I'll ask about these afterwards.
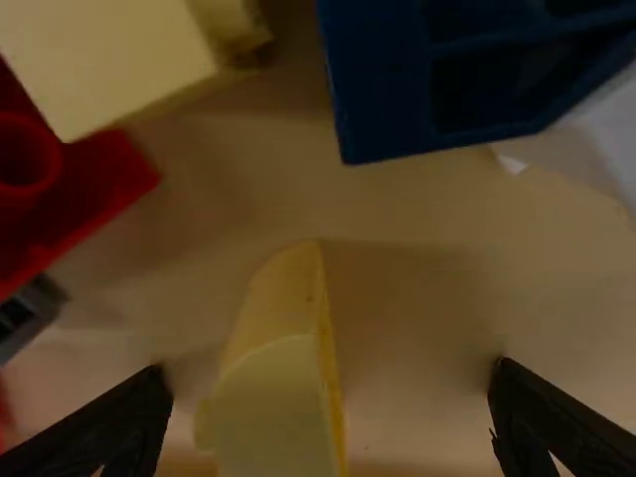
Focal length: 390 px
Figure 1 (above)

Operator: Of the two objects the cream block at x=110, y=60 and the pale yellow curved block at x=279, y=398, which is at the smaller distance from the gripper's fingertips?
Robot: The pale yellow curved block.
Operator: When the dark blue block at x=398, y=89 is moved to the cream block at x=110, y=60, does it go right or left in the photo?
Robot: Left.
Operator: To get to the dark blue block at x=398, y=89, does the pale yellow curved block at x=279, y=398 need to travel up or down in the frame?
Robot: Up.
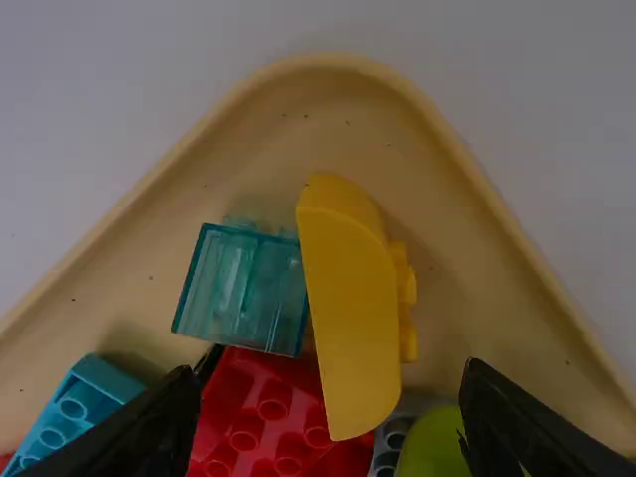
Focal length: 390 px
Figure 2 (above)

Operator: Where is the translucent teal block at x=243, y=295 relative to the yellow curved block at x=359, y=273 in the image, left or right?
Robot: Left.
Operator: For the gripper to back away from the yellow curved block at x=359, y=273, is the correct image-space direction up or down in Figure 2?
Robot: Down.
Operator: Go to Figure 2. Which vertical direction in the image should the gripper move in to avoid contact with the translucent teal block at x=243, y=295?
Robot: Down.
